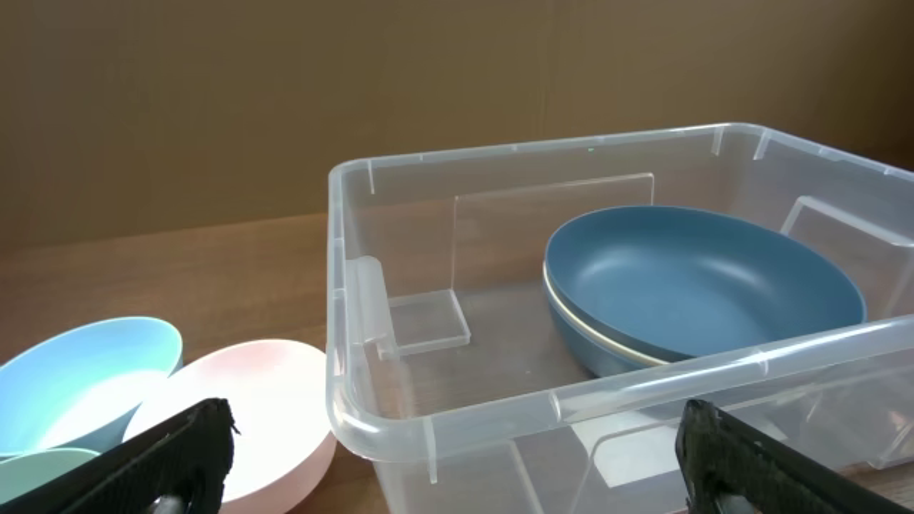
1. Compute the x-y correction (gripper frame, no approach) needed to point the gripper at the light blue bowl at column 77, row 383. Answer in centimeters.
27.6 centimeters to the left; 15.5 centimeters down
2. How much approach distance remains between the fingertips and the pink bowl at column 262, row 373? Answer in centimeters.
about 17.5 centimeters
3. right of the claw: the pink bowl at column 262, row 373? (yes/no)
no
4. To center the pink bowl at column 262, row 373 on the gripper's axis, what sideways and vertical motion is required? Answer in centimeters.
13.3 centimeters to the left; 13.5 centimeters down
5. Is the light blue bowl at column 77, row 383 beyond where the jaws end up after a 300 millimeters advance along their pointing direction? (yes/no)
no
